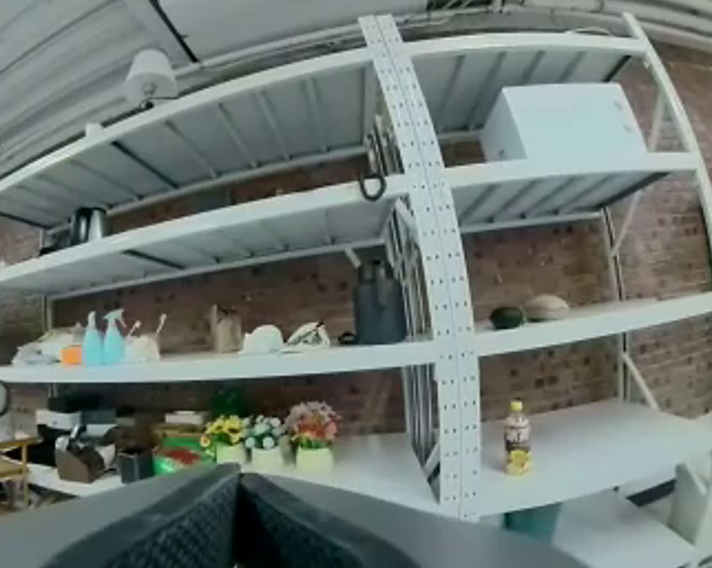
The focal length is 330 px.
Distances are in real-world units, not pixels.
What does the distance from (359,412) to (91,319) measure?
1.171 m

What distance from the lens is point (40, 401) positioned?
4.561ft

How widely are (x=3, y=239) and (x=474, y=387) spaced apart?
9.638 feet

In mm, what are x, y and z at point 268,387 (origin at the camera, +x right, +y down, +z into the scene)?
(-382, 477, 1448)

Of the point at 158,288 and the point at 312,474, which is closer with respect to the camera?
the point at 312,474

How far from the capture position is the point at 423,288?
4.780ft

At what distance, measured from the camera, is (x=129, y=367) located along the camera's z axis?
0.815 m

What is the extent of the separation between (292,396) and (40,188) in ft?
5.066

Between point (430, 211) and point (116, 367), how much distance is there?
99.8 centimetres

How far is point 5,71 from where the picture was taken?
1.158m

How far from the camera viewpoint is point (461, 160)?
157.7 cm

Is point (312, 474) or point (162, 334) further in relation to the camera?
point (162, 334)

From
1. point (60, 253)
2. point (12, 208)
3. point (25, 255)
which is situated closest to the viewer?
point (60, 253)

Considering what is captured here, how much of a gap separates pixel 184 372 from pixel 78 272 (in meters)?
0.773

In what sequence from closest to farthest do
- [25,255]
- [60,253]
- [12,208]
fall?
1. [60,253]
2. [12,208]
3. [25,255]

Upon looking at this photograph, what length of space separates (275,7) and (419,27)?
72.0cm

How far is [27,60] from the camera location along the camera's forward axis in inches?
46.90

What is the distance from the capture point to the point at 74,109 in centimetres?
150.1

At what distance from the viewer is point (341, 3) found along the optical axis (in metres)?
1.387

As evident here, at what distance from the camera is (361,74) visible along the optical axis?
101.9 cm

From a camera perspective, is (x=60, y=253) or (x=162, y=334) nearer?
(x=60, y=253)

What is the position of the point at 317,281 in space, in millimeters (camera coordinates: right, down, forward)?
(-170, -11, 1505)

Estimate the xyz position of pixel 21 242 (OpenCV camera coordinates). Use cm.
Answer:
(-223.1, -35.2, 154.0)
